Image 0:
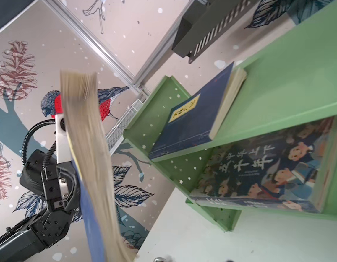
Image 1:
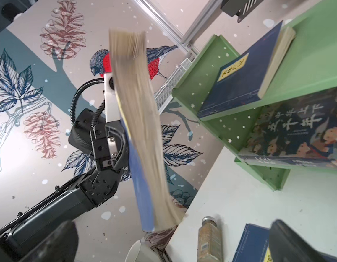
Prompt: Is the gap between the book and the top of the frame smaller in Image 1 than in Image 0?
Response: Yes

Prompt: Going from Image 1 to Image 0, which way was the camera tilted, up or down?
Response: Up

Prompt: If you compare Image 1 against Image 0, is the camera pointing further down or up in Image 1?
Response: Down

